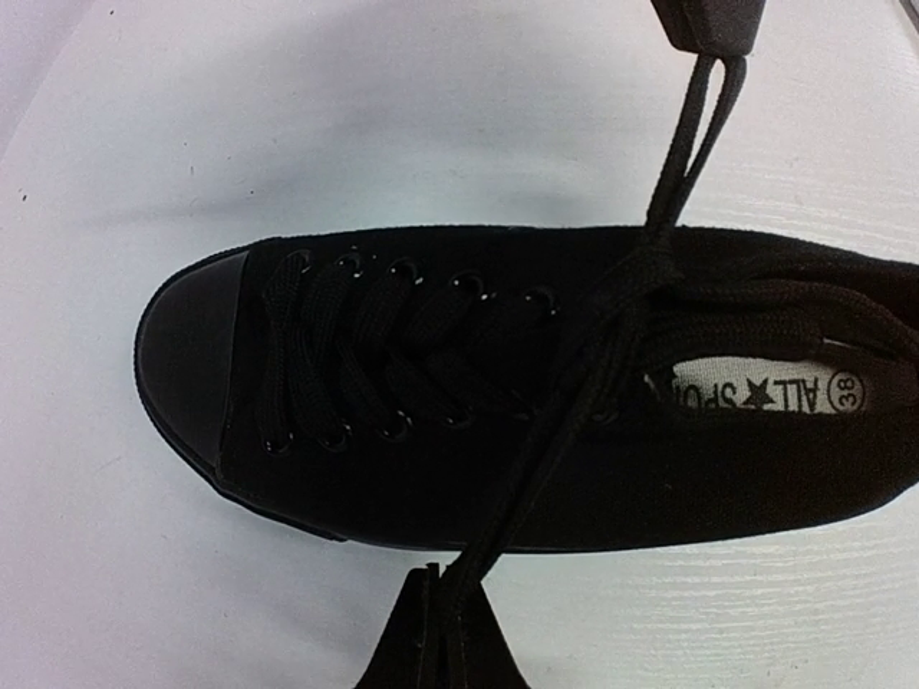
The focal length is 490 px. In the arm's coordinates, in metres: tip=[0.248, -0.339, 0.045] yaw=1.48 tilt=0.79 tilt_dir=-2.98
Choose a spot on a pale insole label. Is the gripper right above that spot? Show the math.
Pale insole label: pixel (761, 391)
Where the gripper would land: (486, 555)
Error right in the image: about 0.067 m
Error up in the image: about 0.035 m
Image right, in the arm's axes = (cos(yaw), sin(yaw)) = (cos(1.48), sin(1.48)) = (0.091, 0.996)
Image up, in the arm's axes = (-sin(yaw), cos(yaw)) = (-0.996, 0.091)
Move = error right * image right + error up * image up = 0.067 * (0.091, 0.996) + 0.035 * (-0.996, 0.091) = (-0.029, 0.070) m
Goal = tip + move = (0.248, -0.339) + (-0.029, 0.070) = (0.219, -0.269) m
Distance to move = sqrt((-0.029)^2 + 0.070^2) = 0.076 m
Lined up (within 0.02 m)? 0.076 >= 0.02, so no
